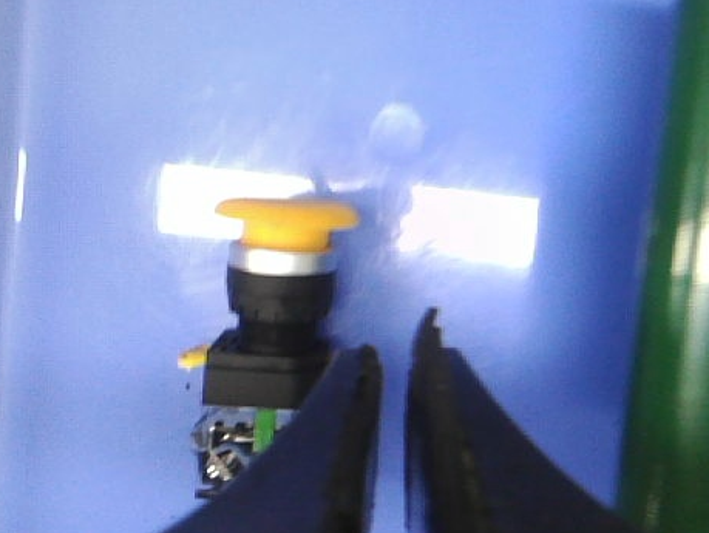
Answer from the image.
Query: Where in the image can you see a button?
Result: 277,305
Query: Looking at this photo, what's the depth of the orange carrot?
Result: no orange carrot in view
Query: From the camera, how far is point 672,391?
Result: about 162 millimetres
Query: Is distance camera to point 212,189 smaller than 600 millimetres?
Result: yes
